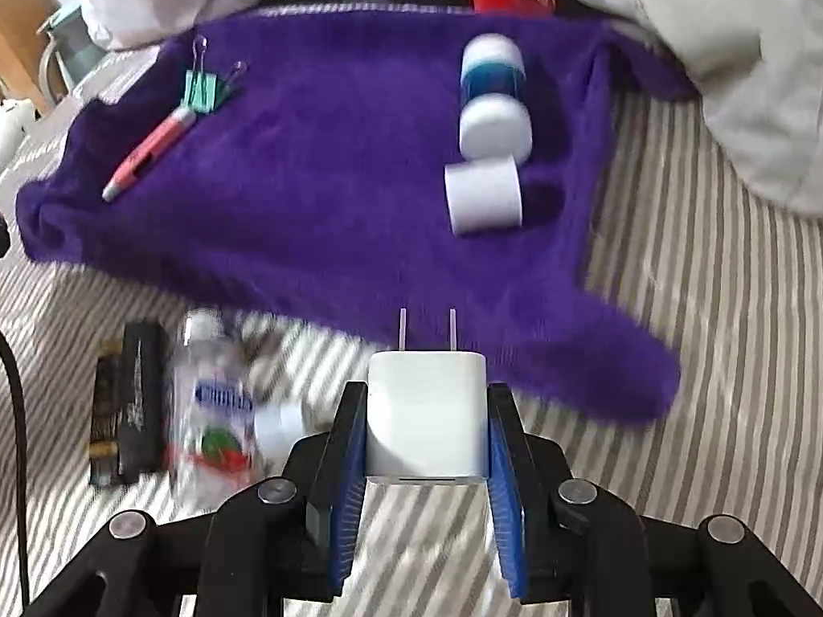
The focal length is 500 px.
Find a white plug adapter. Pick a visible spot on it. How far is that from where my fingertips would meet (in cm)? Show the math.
Where the fingertips would meet: at (431, 406), depth ≈ 12.9 cm
White plug adapter: at (427, 419), depth ≈ 10.3 cm
Forward = object depth − fingertip depth = 10.3 − 12.9 = -2.6 cm
Right of the fingertips ≈ -0.1 cm
Down from the fingertips ≈ -0.4 cm
Total distance = √(forward² + right² + down²) = √((-2.6)² + (-0.1)² + (-0.4)²) = 2.6 cm
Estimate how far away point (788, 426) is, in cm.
15.7
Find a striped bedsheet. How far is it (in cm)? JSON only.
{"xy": [778, 352], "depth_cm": 17.5}
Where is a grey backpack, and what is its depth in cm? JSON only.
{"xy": [819, 30], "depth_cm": 13.3}
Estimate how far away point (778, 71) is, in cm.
16.0
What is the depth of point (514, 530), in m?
0.07
